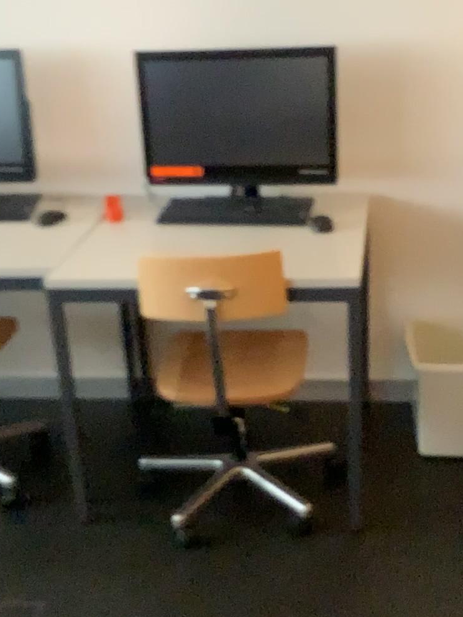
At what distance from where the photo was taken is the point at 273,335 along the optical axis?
2829mm

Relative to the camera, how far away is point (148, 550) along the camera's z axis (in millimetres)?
2674

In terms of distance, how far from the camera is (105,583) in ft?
8.35

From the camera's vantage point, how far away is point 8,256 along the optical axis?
9.15 ft

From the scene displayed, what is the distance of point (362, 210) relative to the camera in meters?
2.81

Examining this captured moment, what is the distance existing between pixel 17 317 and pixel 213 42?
1.03 m

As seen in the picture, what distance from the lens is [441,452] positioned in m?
3.02

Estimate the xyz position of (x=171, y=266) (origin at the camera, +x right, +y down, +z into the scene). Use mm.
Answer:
(-148, -105, 2491)

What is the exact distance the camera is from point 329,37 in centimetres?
307

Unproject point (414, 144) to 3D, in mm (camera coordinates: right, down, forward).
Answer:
(566, -508, 3117)

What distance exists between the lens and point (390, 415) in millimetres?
3416

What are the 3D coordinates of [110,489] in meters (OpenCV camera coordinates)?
(-0.35, 0.53, 2.96)

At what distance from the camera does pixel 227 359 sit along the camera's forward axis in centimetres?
283
